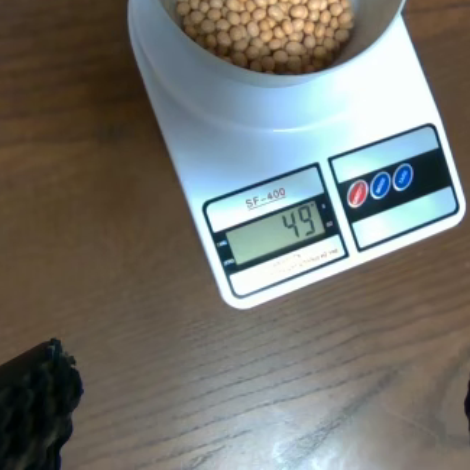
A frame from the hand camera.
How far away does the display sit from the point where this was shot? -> ~25.7 centimetres
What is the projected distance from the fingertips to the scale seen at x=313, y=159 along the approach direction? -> ~17.3 centimetres
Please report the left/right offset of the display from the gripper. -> 0.8 centimetres to the right
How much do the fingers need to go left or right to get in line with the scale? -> 2.0 centimetres to the right
